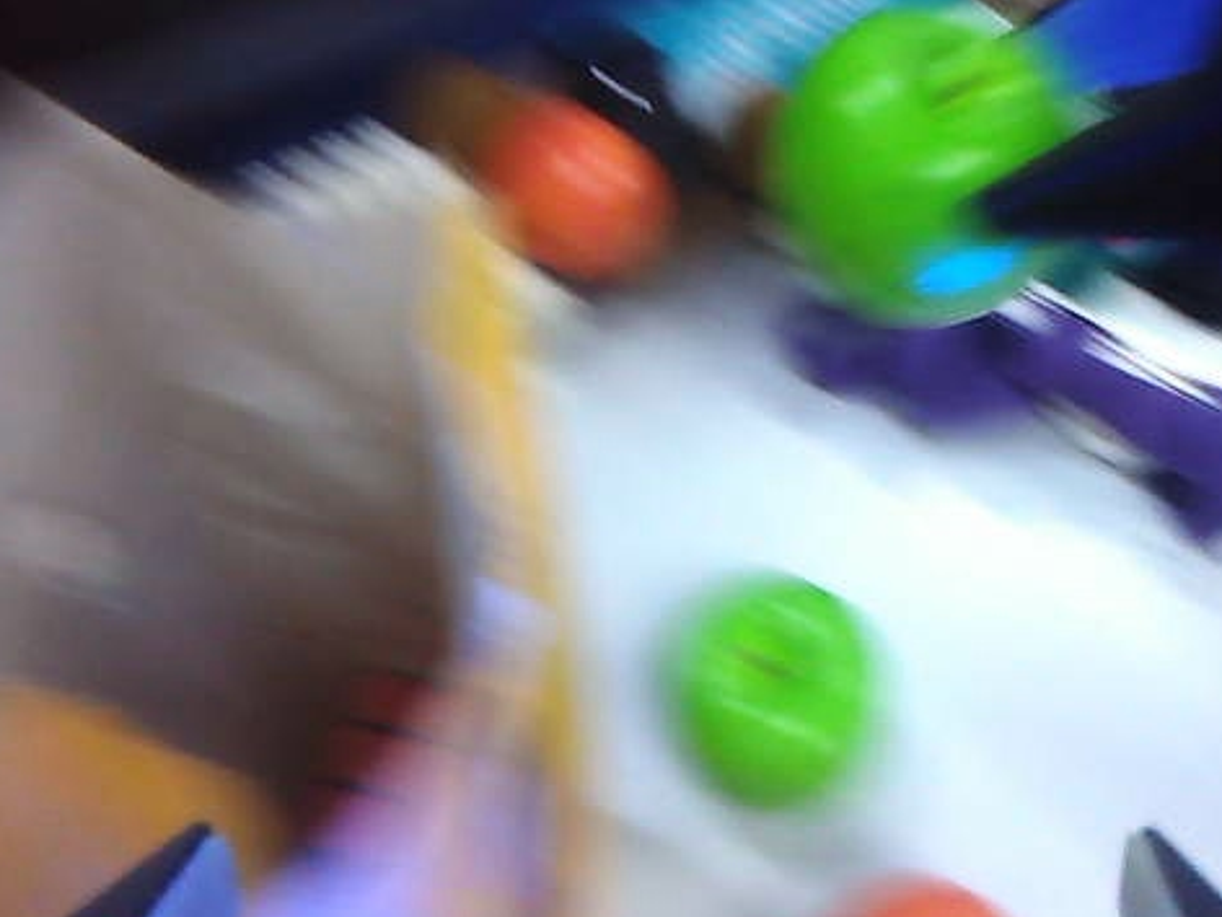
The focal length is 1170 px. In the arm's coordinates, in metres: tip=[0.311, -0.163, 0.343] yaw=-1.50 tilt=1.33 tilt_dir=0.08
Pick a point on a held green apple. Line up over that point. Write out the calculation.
Held green apple: at (904, 161)
Spot straight below the gripper: below the picture
Gap right in the picture ~ 0.034 m
Gap up in the picture ~ 0.191 m
Picture right, in the arm's axes = (cos(yaw), sin(yaw)) = (cos(-1.50), sin(-1.50)) = (0.071, -0.997)
Picture up, in the arm's axes = (-sin(yaw), cos(yaw)) = (0.997, 0.071)
Move = gap right * picture right + gap up * picture up = 0.034 * (0.071, -0.997) + 0.191 * (0.997, 0.071) = (0.193, -0.020) m
Target = tip + move = (0.311, -0.163) + (0.193, -0.020) = (0.504, -0.183) m
Length of the move = sqrt(0.193**2 + (-0.020)**2) = 0.194 m
Lined up before moving (within 0.02 m)? 0.194 >= 0.02, so no
